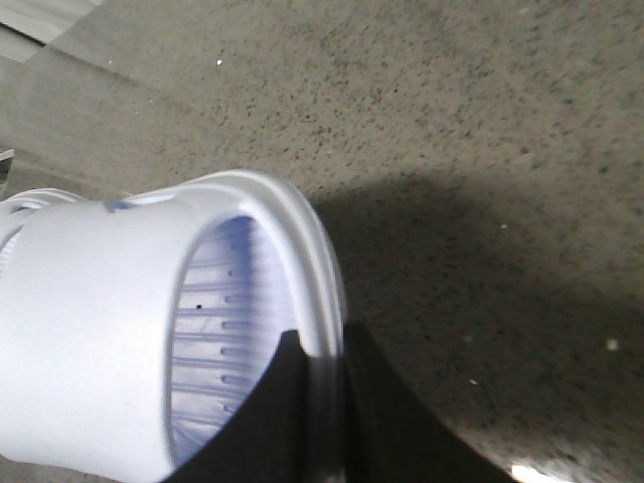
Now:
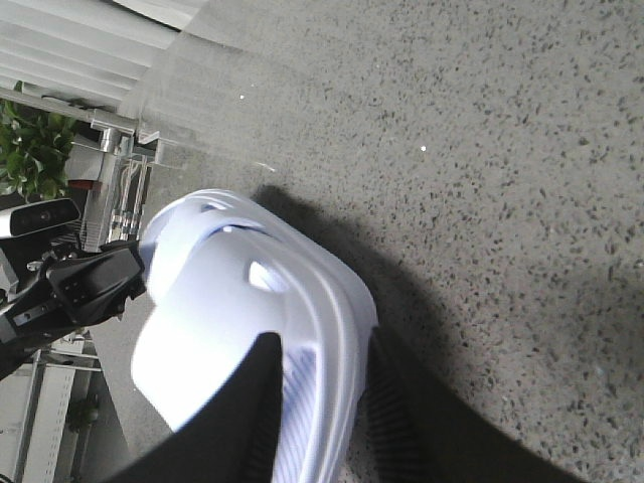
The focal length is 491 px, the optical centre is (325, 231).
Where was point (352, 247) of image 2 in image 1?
hidden
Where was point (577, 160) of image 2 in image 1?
[517, 165]
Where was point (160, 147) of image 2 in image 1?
[13, 169]
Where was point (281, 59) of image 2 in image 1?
[187, 78]
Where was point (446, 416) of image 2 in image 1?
on the gripper
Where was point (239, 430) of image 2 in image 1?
on the gripper
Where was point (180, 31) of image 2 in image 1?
[45, 45]
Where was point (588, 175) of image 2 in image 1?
[528, 177]
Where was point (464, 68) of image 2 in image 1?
[401, 90]
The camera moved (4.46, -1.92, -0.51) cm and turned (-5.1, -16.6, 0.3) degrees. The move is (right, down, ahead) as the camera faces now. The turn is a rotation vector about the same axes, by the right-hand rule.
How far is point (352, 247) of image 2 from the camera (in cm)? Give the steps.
Same point in image 1: hidden, so can't triangulate
Estimated depth ≈ 28.3 cm
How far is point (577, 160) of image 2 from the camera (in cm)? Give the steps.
Same point in image 1: (517, 165)
Lens distortion: small
Corrected for the turn = (517, 165) rotated by (5.1, 16.6, -0.3) degrees = (713, 101)
Disparity in x = 713 - 577 = 136 px
Pixels from centre = 713 - 325 = 388 px
Depth = (focal length × move right - pixels from centre × move ahead) / disparity = (491 × 4.46 - 388 × (-0.51)) / 136 = (2189.86 - (-197.88)) / 136 = 2387.74 / 136 = 17.6 cm
